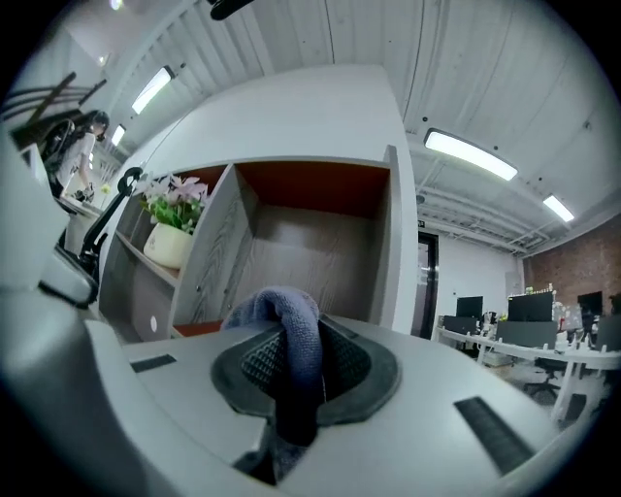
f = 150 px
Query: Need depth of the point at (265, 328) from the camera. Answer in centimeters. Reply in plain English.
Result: 8.1 cm, roughly.
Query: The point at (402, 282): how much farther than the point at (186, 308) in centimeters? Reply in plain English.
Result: I'd say 6.5 cm.
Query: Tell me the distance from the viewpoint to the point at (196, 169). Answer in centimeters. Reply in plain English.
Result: That's 24.2 cm.
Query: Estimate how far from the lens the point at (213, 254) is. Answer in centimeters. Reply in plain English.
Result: The camera is 21.7 cm from the point at (213, 254).
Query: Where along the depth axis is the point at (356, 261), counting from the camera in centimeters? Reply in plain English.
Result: The point at (356, 261) sits about 26.0 cm away.
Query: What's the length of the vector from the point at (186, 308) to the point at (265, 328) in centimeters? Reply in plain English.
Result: Around 18.4 cm, point to point.
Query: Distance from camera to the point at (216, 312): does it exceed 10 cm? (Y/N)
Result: Y.
